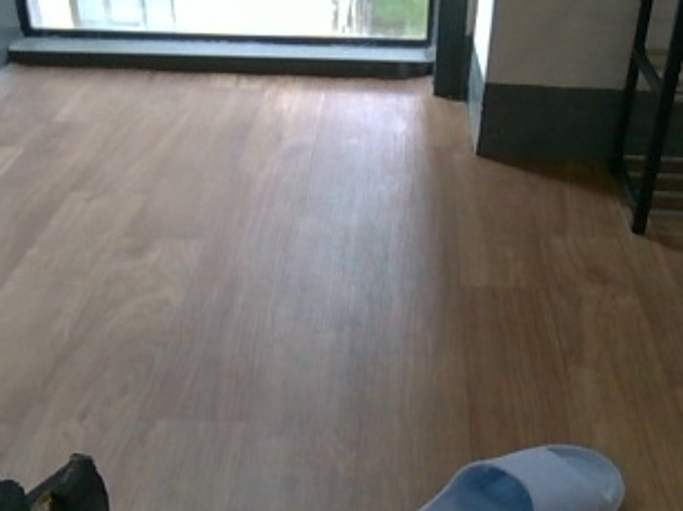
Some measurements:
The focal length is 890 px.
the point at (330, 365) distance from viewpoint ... 90.0 centimeters
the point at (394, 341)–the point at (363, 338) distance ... 3.3 centimeters
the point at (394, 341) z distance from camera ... 93.3 centimeters
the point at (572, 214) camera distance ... 118.7 centimeters
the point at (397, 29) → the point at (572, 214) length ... 78.6 centimeters
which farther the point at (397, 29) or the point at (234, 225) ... The point at (397, 29)
